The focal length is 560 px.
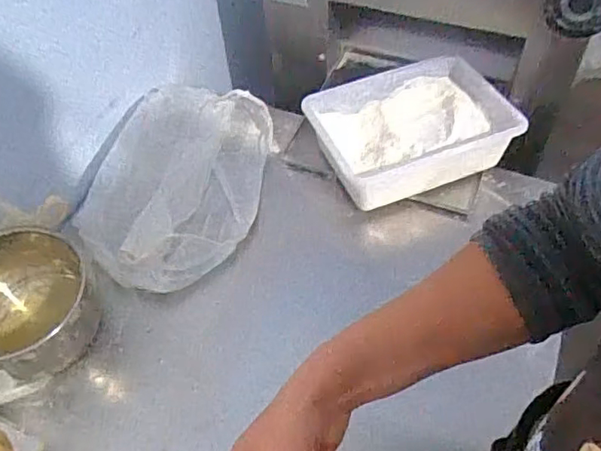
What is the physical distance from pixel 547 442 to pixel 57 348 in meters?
0.652

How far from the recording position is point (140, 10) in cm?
105.5

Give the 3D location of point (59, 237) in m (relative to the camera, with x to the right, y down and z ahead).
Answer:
(-0.351, 0.018, 0.822)

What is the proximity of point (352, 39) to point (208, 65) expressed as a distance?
302mm

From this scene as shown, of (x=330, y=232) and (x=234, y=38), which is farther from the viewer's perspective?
(x=234, y=38)

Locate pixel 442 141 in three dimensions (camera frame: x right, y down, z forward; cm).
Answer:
(24.0, -14.2, 95.5)

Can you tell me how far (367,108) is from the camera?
3.371 ft

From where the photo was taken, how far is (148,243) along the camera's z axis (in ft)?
2.888

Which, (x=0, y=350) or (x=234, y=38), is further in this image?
(x=234, y=38)

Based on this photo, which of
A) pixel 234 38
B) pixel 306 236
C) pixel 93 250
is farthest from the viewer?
pixel 234 38

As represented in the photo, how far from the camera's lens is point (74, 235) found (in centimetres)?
84.2

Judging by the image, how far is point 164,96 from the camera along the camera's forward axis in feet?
3.321

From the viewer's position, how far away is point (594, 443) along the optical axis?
31.4 centimetres

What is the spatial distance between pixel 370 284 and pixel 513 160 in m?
0.442

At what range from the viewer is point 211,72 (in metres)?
1.196

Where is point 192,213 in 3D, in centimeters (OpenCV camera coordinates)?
(-18.2, -2.0, 95.1)

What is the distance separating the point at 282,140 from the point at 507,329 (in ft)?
2.165

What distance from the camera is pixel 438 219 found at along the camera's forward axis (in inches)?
37.99

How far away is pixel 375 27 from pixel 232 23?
0.284m

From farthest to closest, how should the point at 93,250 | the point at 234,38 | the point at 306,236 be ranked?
the point at 234,38
the point at 306,236
the point at 93,250

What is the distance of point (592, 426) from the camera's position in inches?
12.77

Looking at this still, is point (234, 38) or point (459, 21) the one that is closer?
point (459, 21)

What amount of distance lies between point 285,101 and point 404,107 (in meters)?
0.362
